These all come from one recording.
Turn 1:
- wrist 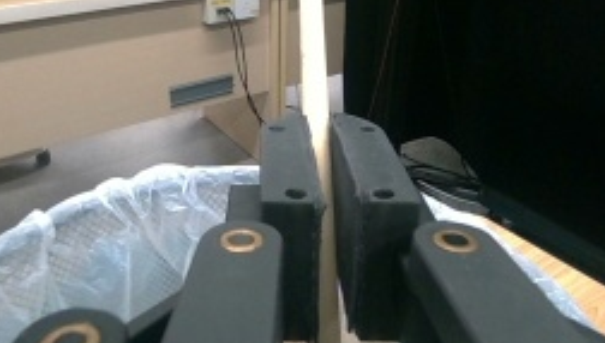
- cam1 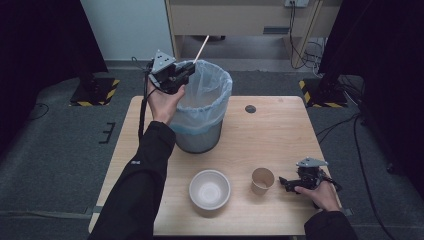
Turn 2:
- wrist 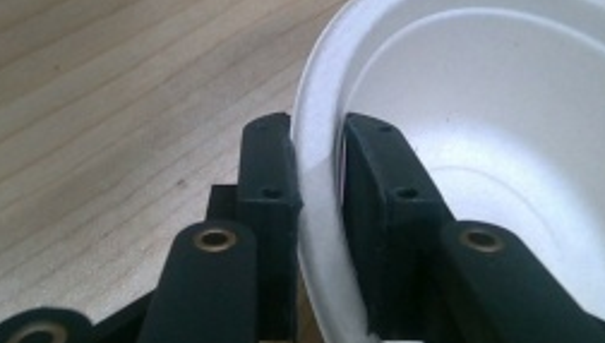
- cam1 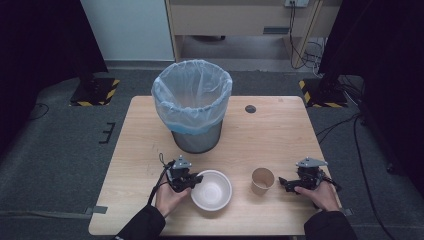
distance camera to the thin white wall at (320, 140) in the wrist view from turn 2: 0.1 m
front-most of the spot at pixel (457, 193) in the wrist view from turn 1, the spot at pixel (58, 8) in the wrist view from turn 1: the spot at pixel (58, 8) in the wrist view from turn 1
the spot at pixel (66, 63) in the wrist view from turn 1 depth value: 1.3 m
